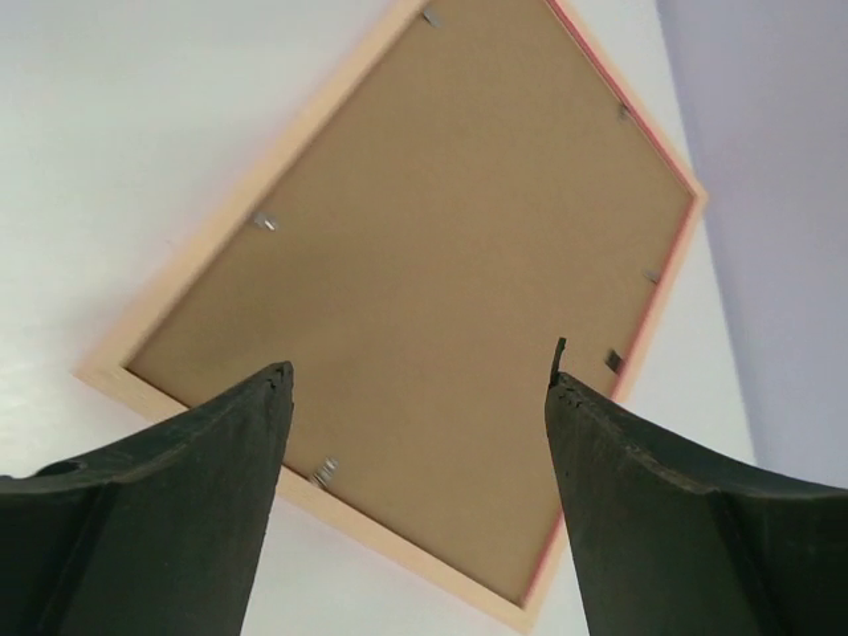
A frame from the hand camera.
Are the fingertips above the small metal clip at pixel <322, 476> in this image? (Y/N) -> Y
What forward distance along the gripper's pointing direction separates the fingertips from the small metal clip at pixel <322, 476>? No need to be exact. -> Around 0.04 metres
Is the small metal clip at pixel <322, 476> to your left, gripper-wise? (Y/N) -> Y
